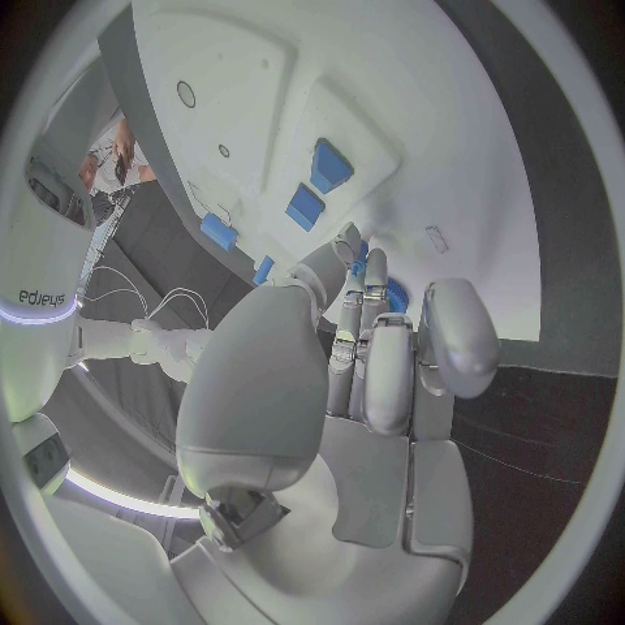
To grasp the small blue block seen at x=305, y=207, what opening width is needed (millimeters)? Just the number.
20
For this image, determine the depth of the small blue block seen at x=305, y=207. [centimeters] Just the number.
11.2
